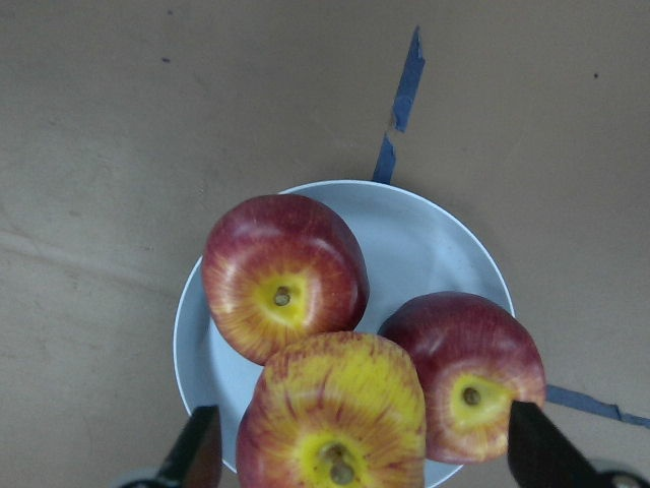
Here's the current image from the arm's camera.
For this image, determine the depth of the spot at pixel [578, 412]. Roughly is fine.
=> 27 centimetres.
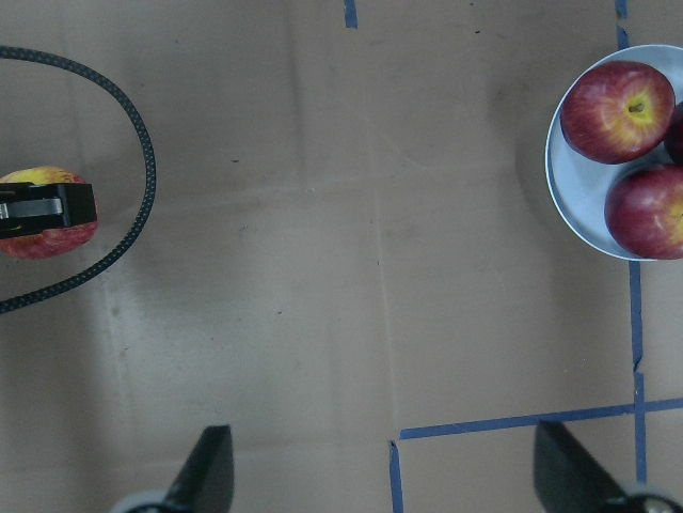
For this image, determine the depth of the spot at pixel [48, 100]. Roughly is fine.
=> 43 centimetres.
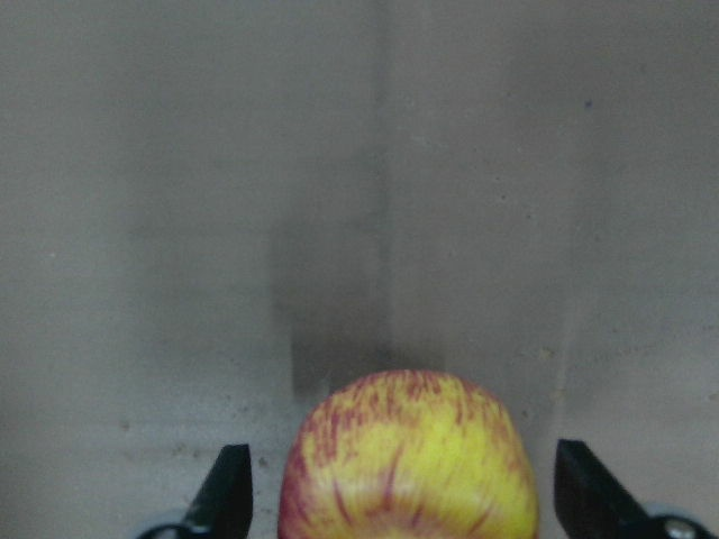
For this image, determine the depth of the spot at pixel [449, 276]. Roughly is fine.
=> 16 centimetres.
